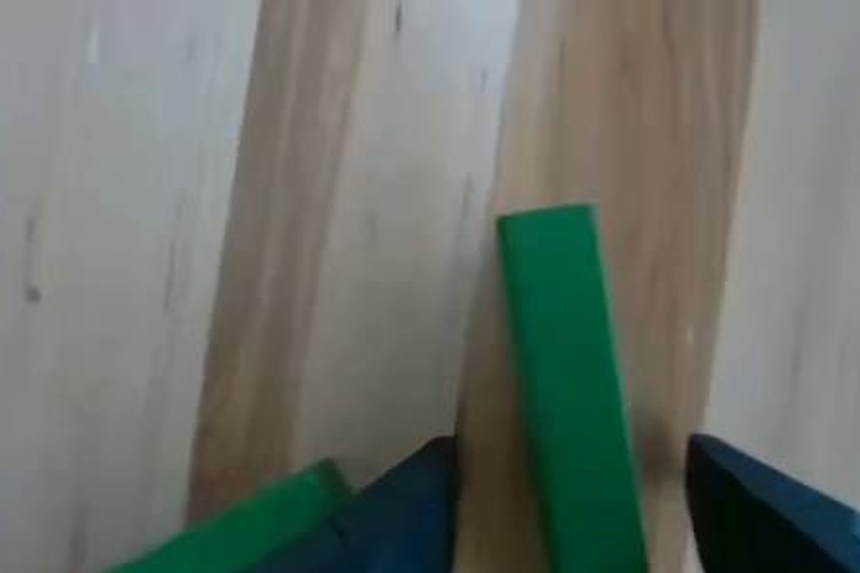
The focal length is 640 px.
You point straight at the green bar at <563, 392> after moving four millimetres to the left and seventeen millimetres up.
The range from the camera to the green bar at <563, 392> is ninety-five millimetres.
